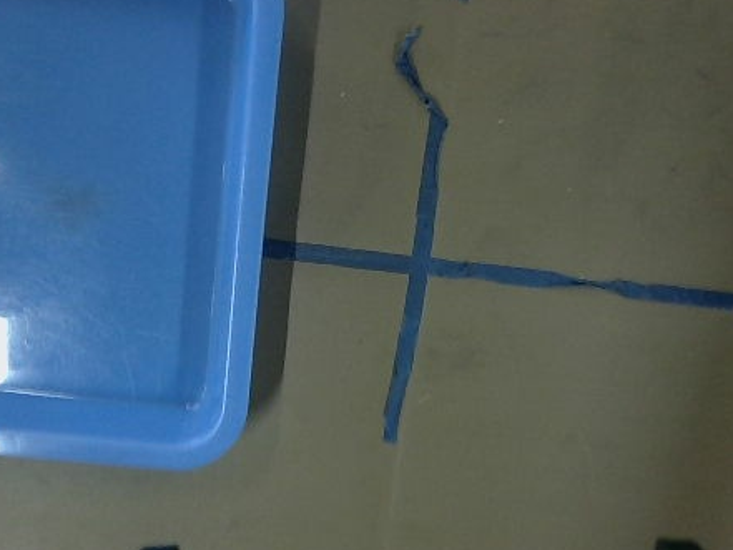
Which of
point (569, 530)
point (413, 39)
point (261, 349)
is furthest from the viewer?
point (569, 530)

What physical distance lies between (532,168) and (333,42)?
0.391 ft

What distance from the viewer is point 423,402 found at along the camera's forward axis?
16.67 inches

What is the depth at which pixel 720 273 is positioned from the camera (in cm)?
41.4

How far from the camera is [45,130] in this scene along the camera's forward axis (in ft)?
1.262

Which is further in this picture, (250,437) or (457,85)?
(250,437)

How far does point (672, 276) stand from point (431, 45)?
0.577ft

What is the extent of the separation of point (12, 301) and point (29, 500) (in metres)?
0.115

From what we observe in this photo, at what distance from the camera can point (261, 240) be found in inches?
14.61

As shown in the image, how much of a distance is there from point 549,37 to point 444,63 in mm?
53

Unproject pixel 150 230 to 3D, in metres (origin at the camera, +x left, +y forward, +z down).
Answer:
(0.111, 0.398, -0.023)

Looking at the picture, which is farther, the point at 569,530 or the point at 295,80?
the point at 569,530

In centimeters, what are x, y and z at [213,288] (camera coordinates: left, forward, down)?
(8.0, 40.4, 0.7)

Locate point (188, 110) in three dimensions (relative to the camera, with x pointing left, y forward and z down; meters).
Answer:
(0.089, 0.386, -0.082)

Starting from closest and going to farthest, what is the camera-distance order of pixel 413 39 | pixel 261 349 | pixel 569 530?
pixel 413 39
pixel 261 349
pixel 569 530

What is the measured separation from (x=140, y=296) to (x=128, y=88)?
10.6 centimetres

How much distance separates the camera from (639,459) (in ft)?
1.429

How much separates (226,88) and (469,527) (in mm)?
275

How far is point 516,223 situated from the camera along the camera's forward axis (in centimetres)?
40.4

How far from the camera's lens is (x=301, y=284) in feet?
1.335

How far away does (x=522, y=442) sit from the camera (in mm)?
431

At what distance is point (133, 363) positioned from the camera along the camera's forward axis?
16.26 inches

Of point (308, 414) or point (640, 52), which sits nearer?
point (640, 52)
